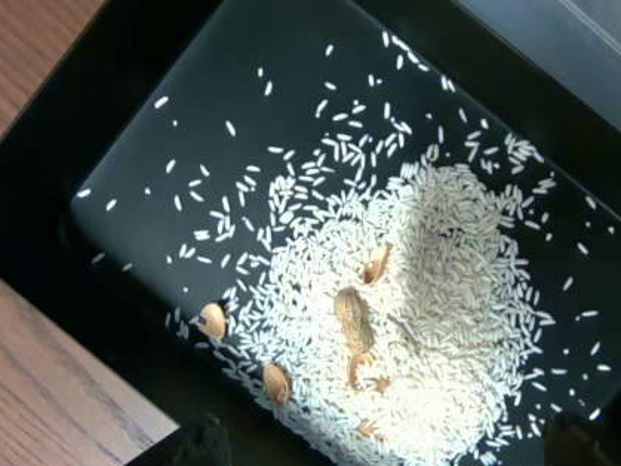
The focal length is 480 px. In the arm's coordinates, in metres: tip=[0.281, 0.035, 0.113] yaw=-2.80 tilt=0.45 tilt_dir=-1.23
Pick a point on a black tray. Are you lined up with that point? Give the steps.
Black tray: at (57, 141)
Going straight down, the gripper lands at: (378, 343)
Error right in the image ≈ -0.132 m
Error up in the image ≈ 0.083 m
Image right, in the arm's axes = (cos(yaw), sin(yaw)) = (cos(-2.80), sin(-2.80)) = (-0.942, -0.335)
Image up, in the arm's axes = (-sin(yaw), cos(yaw)) = (0.335, -0.942)
Move = error right × image right + error up × image up = -0.132 × (-0.942, -0.335) + 0.083 × (0.335, -0.942) = (0.152, -0.034) m
Goal = tip + move = (0.281, 0.035) + (0.152, -0.034) = (0.433, 0.001) m
Distance to move = √(0.152² + (-0.034)²) = 0.156 m
Lined up (within 0.02 m)? 0.156 ≥ 0.02, so no
